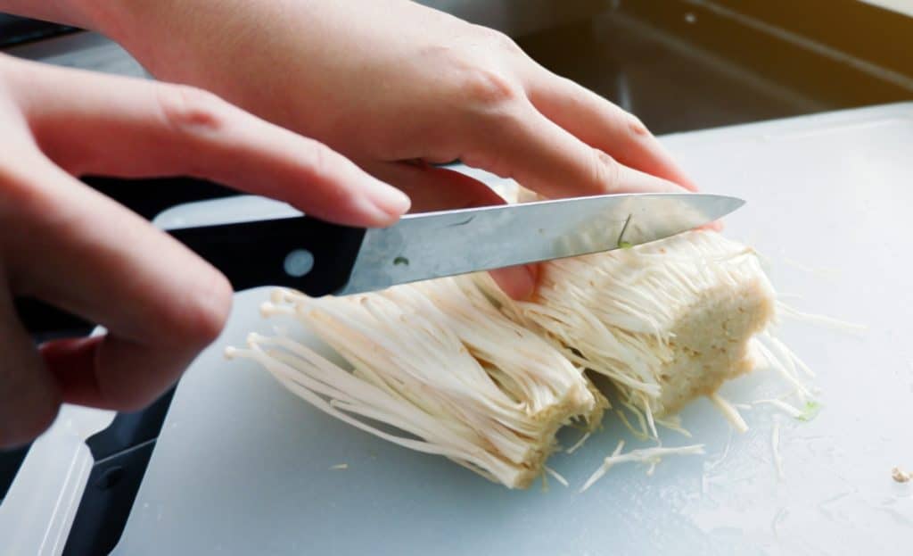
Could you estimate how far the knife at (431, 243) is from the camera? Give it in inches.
11.7 inches.
